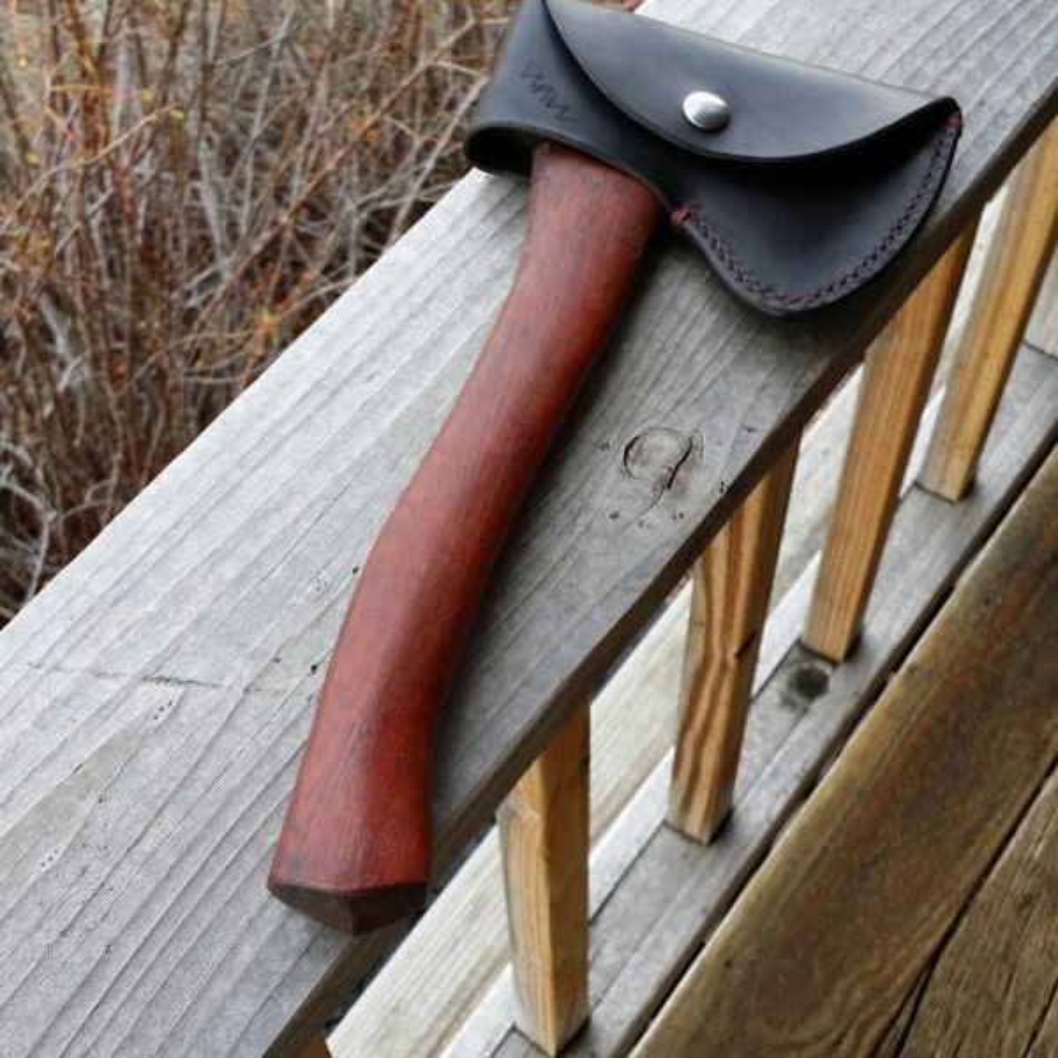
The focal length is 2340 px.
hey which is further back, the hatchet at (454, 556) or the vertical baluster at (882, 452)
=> the vertical baluster
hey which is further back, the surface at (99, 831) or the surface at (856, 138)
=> the surface at (856, 138)
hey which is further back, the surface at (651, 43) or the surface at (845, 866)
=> the surface at (845, 866)
